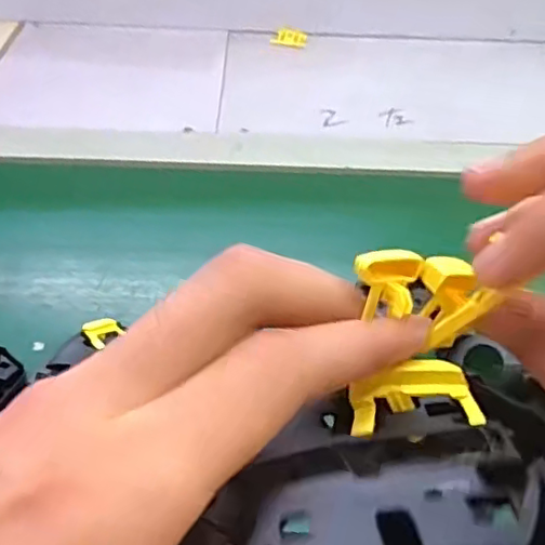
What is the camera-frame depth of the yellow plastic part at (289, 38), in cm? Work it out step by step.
Opposite edges: (271, 36), (307, 43)
Physical span across the line of sight ≈ 4.4 cm
Apparent span = √((307 − 271)² + (43 − 36)²) = 37 px
Focal length ≈ 670 px
Distance = focal length × physical span ÷ apparent span = 670 × 4.4 ÷ 37 = 79.7 cm
